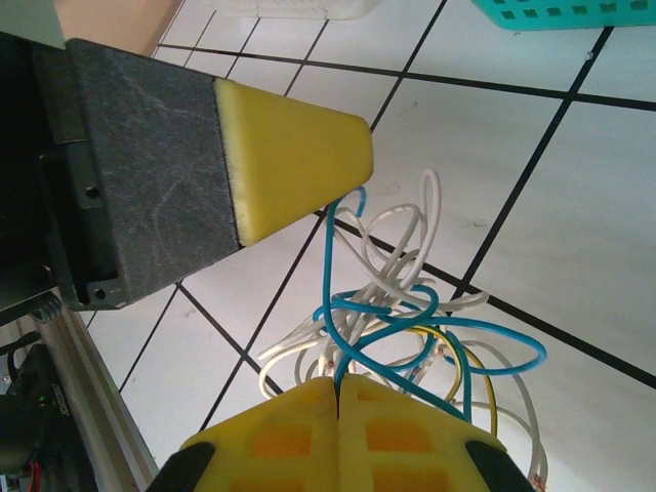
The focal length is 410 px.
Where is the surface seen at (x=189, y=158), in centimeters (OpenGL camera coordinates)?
(-2.8, 1.8, -8.0)

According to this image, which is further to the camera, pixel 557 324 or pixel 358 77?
pixel 358 77

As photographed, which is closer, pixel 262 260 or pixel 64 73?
pixel 64 73

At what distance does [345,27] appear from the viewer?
0.976ft

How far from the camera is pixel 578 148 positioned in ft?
0.573

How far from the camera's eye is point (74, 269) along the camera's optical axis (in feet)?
0.322

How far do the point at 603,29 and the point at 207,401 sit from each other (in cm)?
29.4

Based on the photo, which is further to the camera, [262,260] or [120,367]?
[120,367]

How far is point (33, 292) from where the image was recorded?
99mm

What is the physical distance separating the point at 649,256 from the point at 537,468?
0.088 meters

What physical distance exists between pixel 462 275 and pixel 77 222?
0.504 ft

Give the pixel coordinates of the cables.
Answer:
[395,319]

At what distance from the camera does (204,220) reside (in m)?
0.084

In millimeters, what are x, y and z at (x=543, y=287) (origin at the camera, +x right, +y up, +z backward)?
(89, -15, -166)

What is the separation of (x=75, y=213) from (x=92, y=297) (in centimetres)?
2.1

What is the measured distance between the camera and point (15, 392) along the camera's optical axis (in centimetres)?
39.6

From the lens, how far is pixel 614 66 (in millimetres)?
177

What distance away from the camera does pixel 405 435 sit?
0.071 metres
